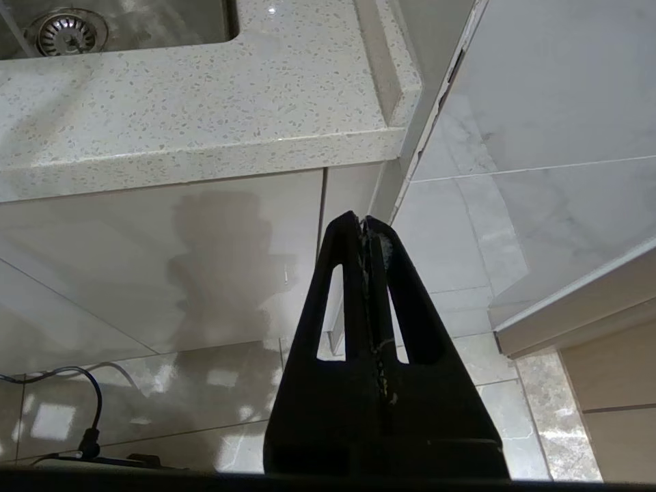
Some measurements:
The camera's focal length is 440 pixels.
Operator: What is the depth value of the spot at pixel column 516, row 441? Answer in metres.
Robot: 0.937 metres
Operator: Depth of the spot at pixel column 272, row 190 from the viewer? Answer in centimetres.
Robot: 37.1 centimetres
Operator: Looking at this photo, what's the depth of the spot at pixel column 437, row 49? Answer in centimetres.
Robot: 22.9 centimetres
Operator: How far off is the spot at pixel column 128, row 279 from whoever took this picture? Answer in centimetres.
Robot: 53.4 centimetres
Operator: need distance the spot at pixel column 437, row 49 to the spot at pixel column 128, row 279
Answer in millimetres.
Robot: 455 millimetres
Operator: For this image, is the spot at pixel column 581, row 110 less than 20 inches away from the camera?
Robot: yes
